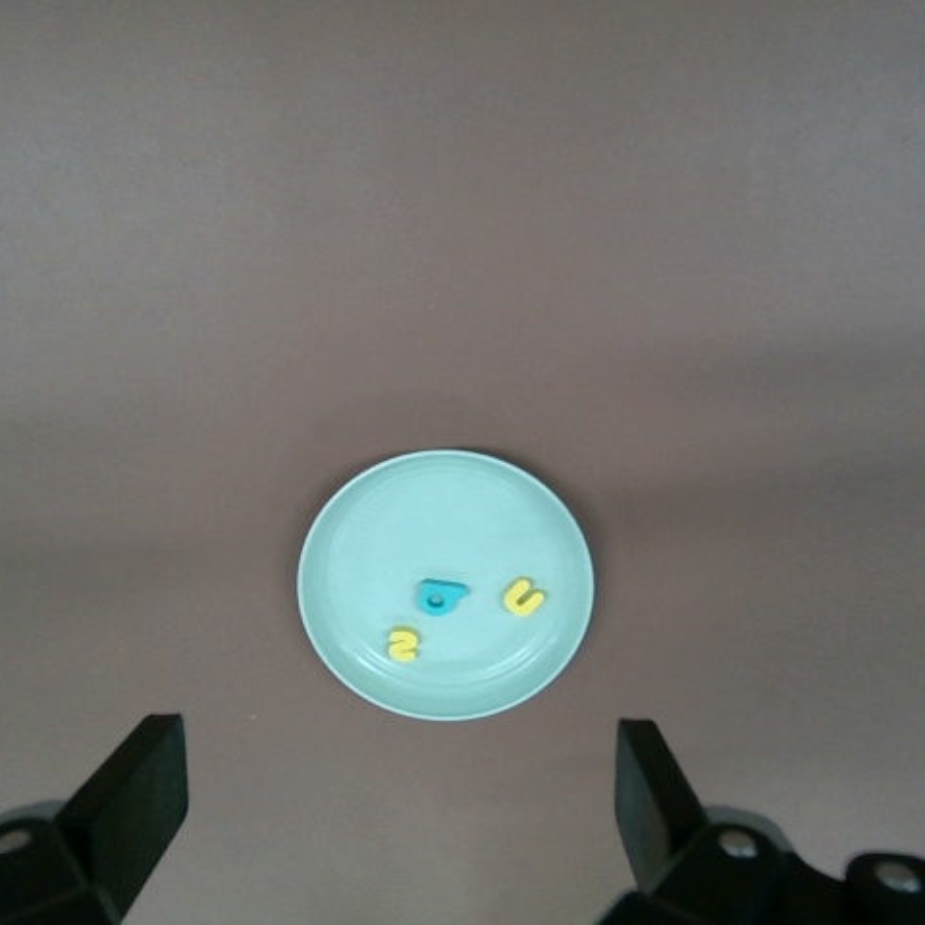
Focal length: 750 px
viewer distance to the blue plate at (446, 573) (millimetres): 517
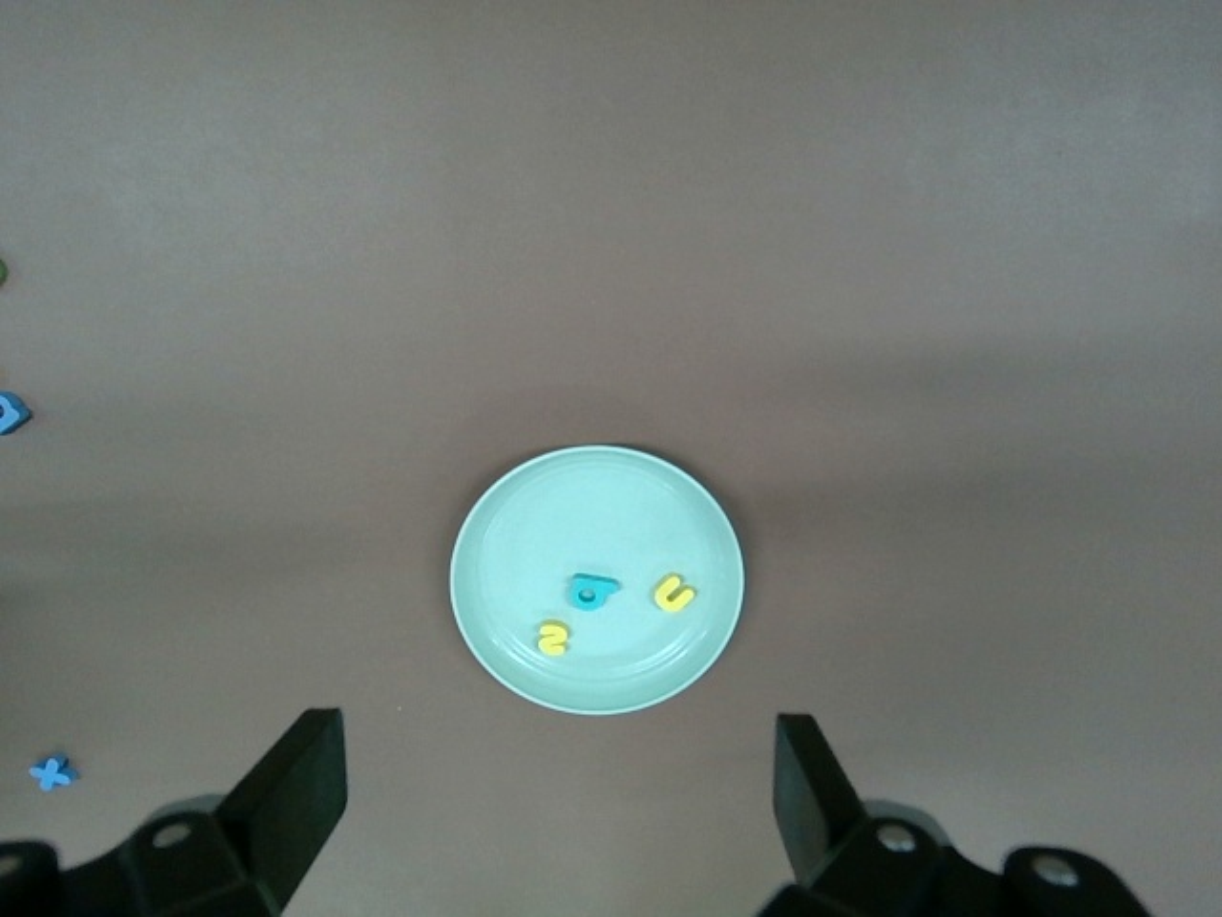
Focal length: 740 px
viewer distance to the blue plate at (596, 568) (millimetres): 516
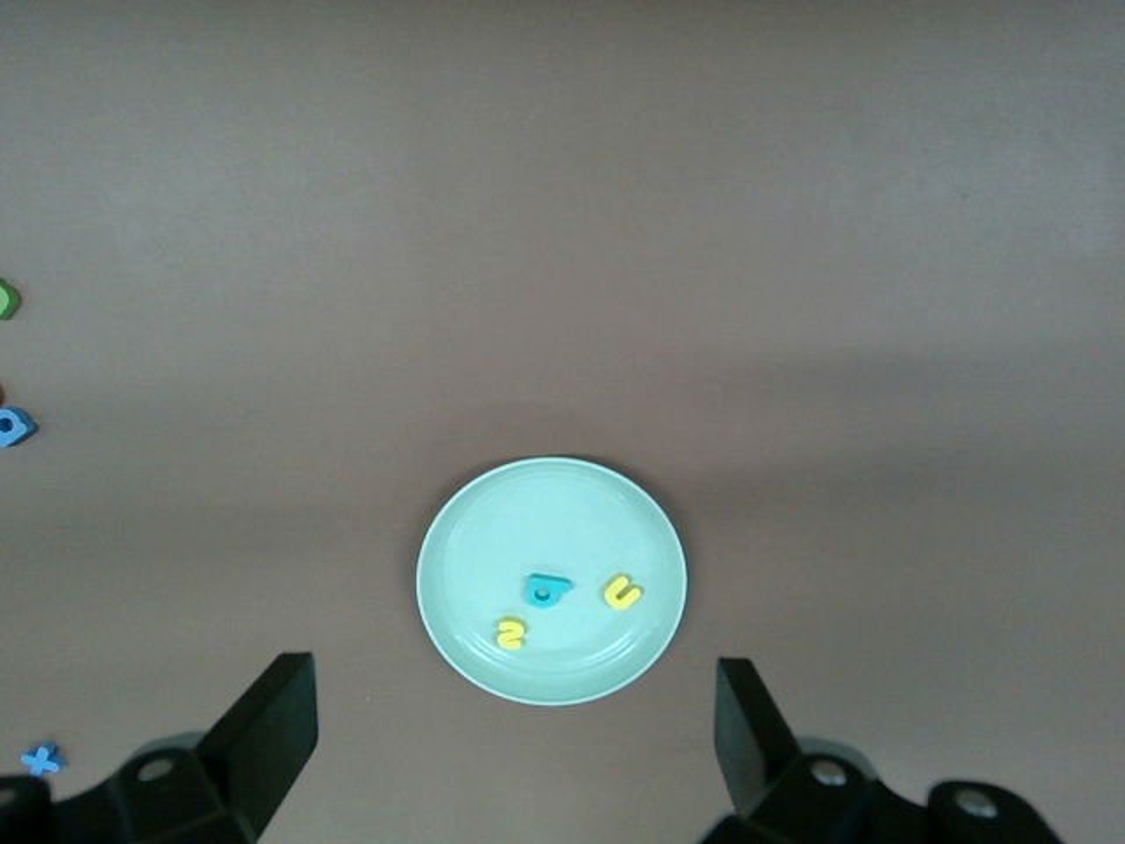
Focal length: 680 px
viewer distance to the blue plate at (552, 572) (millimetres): 517
